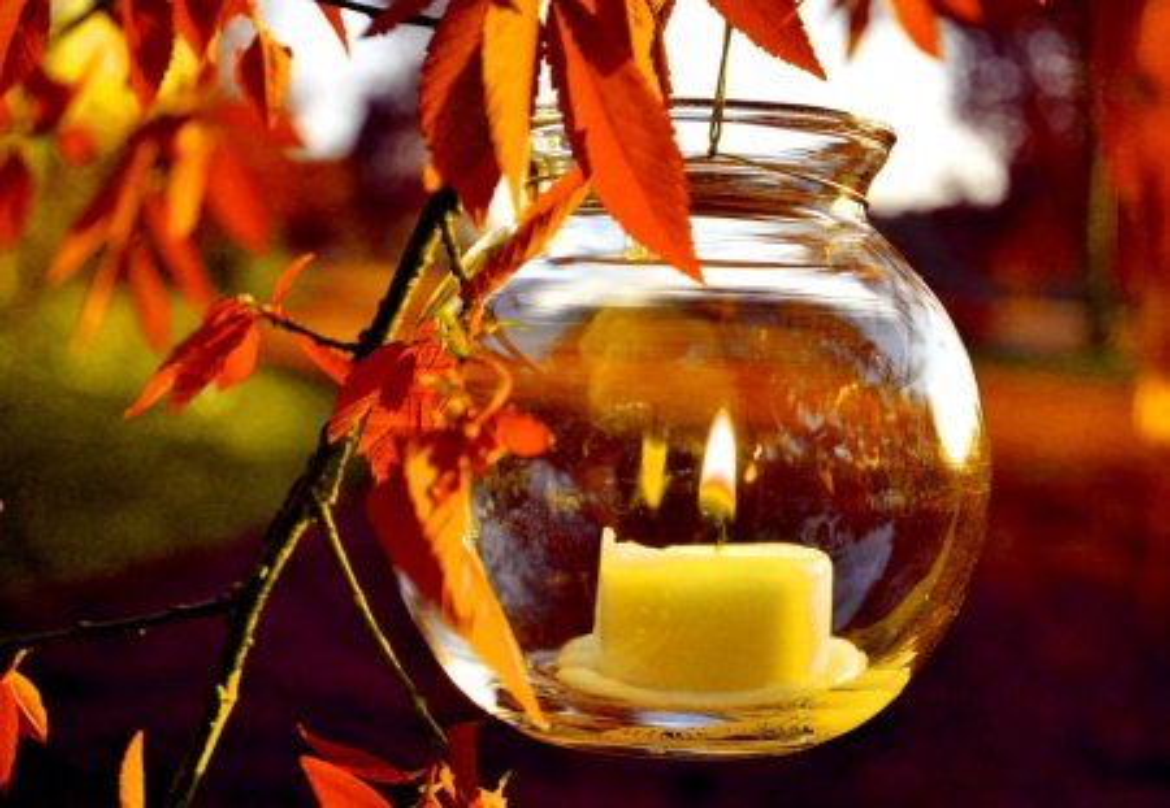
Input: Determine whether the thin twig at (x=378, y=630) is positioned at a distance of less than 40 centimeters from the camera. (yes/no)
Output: no
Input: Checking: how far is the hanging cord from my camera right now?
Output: 53.7 centimeters
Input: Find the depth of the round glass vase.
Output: 53.7 centimeters
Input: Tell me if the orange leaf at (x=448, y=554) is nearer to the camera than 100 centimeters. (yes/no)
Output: yes
